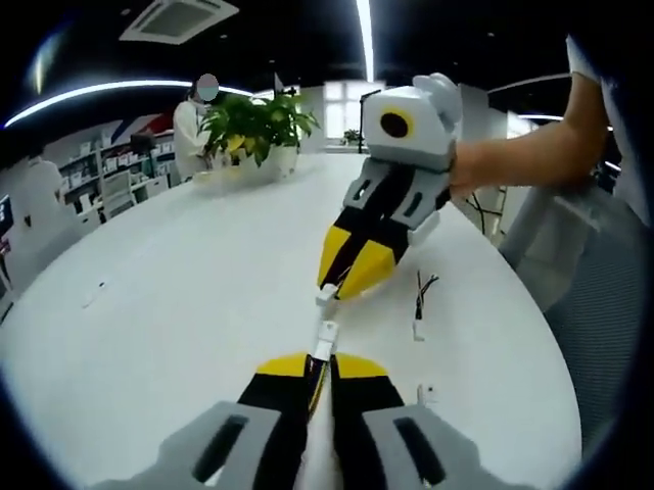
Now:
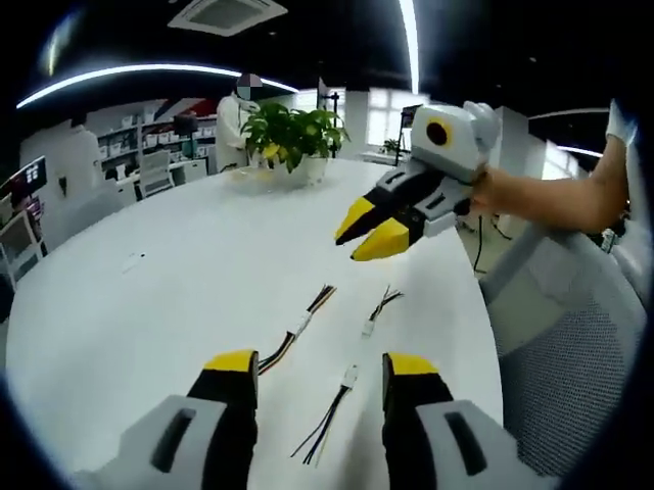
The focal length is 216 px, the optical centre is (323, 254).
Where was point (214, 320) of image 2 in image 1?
[200, 363]
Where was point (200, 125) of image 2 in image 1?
[158, 141]
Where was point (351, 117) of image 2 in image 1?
hidden
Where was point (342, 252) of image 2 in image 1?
hidden
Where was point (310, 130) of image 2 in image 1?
[276, 116]
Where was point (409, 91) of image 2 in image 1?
[364, 80]
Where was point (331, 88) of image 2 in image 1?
[286, 86]
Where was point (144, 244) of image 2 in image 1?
[105, 271]
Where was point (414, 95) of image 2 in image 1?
[369, 83]
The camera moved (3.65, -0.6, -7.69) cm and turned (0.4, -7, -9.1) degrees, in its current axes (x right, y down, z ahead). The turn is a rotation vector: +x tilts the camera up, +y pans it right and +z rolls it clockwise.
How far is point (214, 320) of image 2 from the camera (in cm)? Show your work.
Match in image 1: (200, 363)
Lens distortion: too large to triangulate
Depth ≈ 21.8 cm
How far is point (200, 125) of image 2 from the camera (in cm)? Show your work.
Match in image 1: (158, 141)
Lens distortion: too large to triangulate
Depth ≈ 448.9 cm
